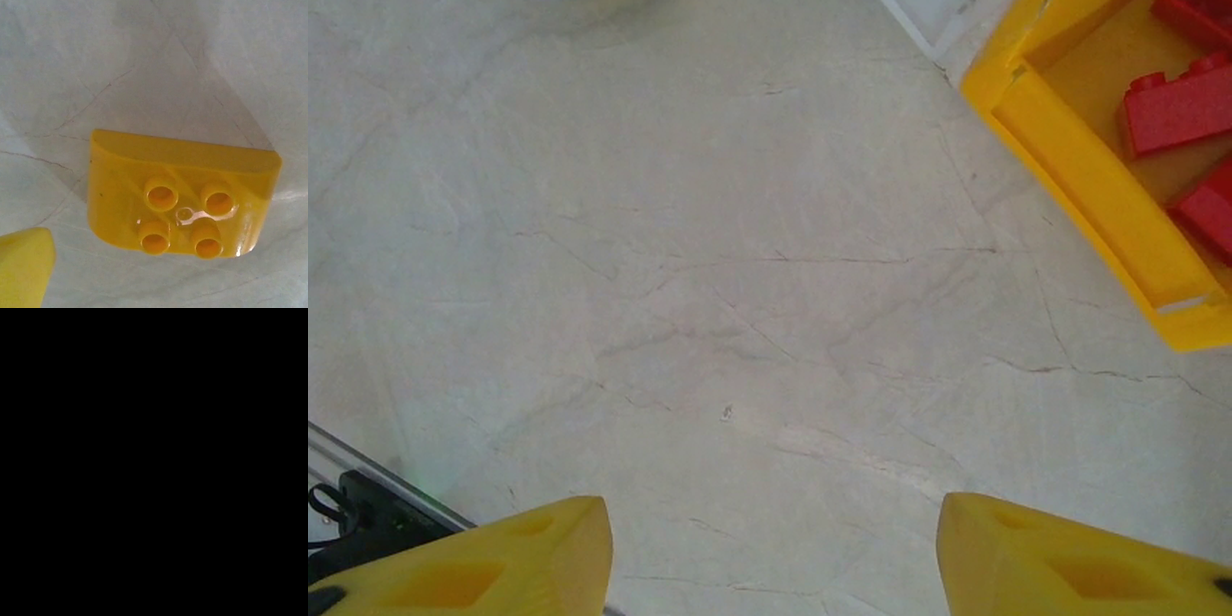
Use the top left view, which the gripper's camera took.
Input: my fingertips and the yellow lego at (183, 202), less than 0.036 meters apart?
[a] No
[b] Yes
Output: [b]
